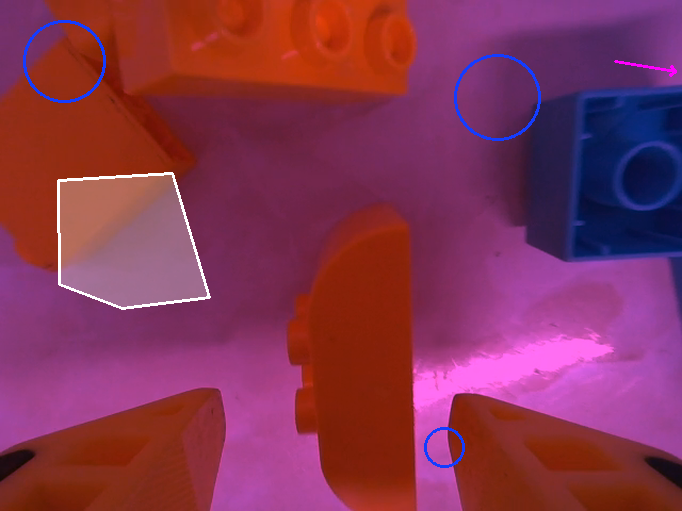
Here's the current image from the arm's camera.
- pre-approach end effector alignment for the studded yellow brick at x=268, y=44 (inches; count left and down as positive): +0.4, -2.9
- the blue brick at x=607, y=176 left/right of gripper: right
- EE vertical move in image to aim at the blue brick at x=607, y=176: up
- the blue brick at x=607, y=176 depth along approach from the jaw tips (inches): 0.4
